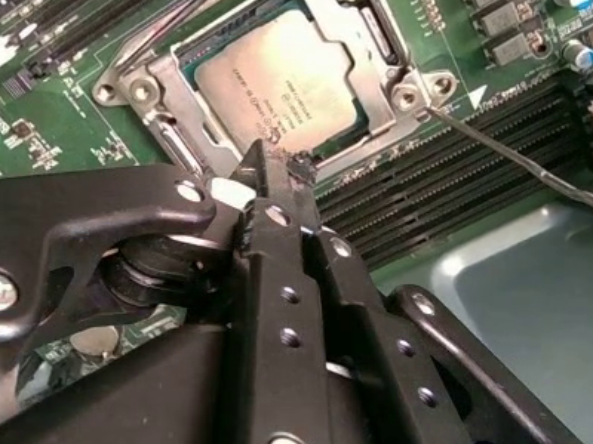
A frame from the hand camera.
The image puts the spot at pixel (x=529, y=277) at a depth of 8.4 in.
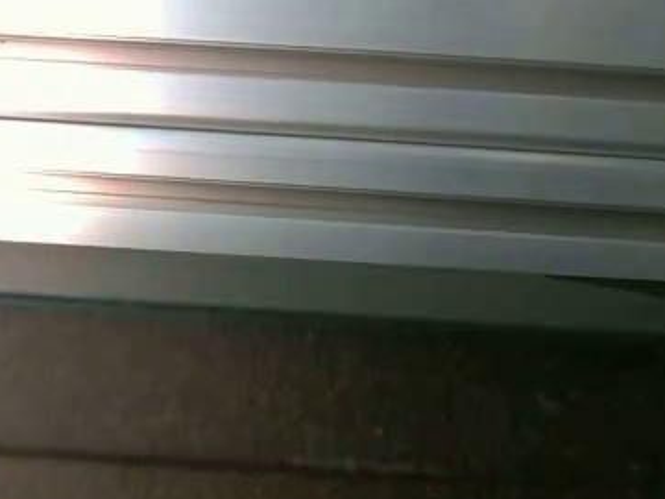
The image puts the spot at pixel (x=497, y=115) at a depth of 8.2 in.
